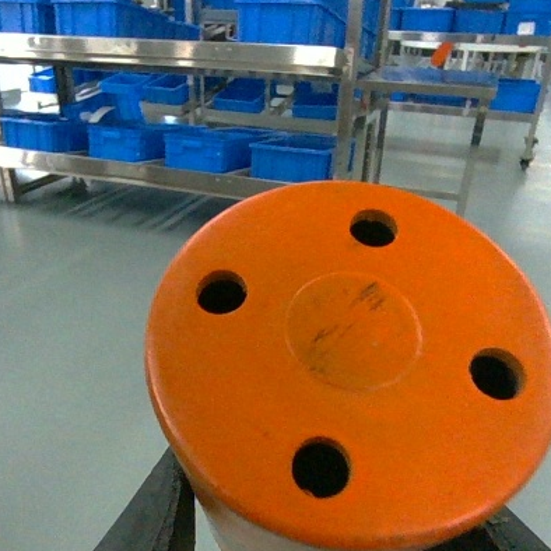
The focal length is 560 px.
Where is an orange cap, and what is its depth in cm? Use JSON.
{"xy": [350, 378], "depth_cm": 6.2}
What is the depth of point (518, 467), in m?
0.061
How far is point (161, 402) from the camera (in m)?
0.065
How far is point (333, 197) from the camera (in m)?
0.071
